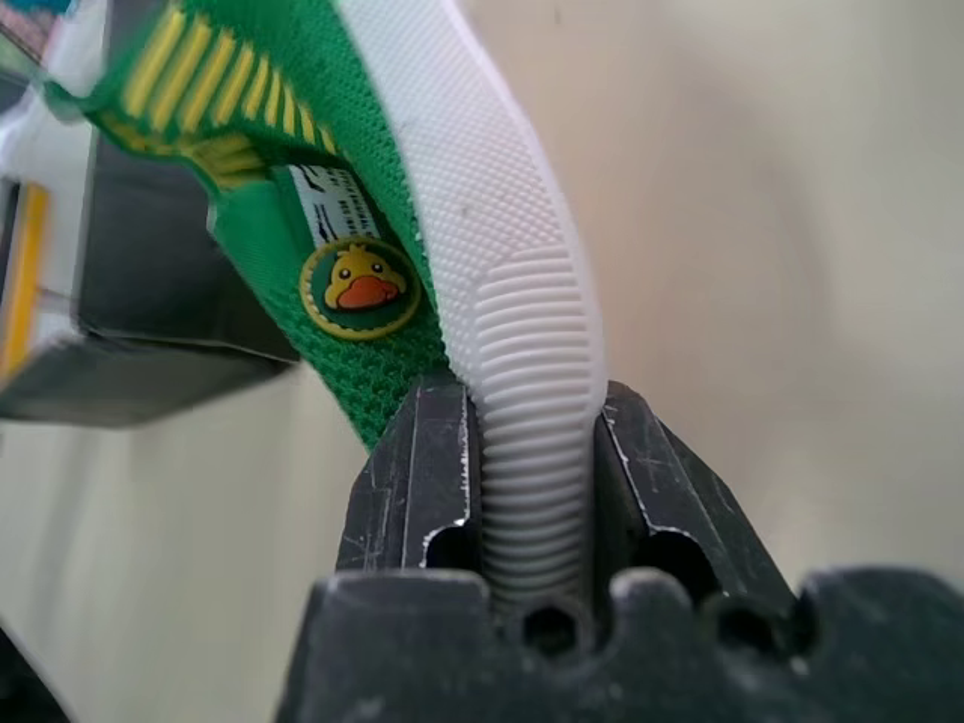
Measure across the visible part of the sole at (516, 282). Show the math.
Real span ≈ 2.1 cm
Opposite edges: (437, 303), (588, 264)
Span in pixels = √((588 - 437)² + (303 - 264)²) = 156 px
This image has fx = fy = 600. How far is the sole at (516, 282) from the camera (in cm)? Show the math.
Distance = focal length · real span / span in pixels = 600 · 2.1 / 156 = 8.1 cm
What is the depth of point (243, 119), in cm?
12.3
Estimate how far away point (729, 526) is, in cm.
6.3
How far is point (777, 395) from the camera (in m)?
0.110
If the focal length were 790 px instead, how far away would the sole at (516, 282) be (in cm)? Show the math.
Distance = focal length · real span / span in pixels = 790 · 2.1 / 156 = 10.6 cm
